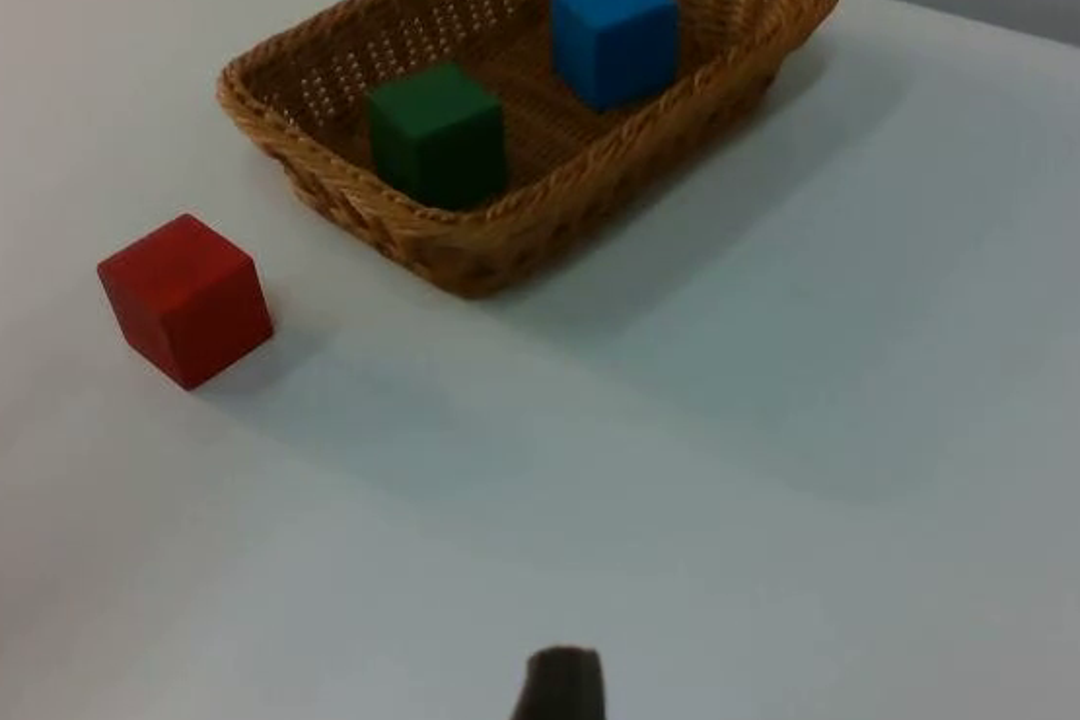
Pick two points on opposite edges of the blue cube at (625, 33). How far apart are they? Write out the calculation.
Real span ≈ 7.1 cm
Opposite edges: (553, 54), (678, 19)
Span in pixels = √((678 - 553)² + (54 - 19)²) = 130 px
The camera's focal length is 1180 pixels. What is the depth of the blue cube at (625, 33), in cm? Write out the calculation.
Distance from the camera = focal length × real span / span in pixels = 1180 × 7.1 / 130 = 64.4 cm
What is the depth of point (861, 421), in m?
0.51
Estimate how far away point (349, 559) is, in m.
0.47
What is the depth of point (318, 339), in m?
0.55
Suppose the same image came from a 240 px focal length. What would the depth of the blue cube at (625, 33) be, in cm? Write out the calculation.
Distance from the camera = focal length × real span / span in pixels = 240 × 7.1 / 130 = 13.1 cm
